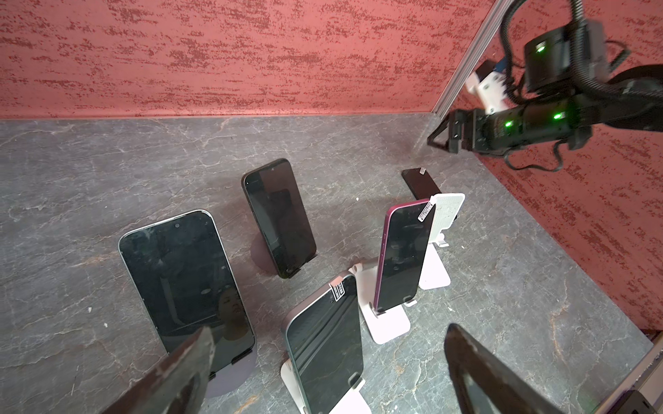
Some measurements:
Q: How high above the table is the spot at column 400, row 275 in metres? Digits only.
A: 0.091
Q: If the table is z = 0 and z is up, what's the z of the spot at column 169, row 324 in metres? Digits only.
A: 0.106
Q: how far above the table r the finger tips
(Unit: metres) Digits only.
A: 0.248
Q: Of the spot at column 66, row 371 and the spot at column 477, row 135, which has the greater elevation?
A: spot at column 477, row 135
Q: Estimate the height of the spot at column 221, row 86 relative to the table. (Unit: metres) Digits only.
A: 0.051
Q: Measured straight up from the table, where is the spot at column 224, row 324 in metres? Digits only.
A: 0.091
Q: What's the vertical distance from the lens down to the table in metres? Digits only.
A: 0.351
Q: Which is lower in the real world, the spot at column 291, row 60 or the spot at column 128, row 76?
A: spot at column 128, row 76
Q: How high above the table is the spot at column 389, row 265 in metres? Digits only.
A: 0.110
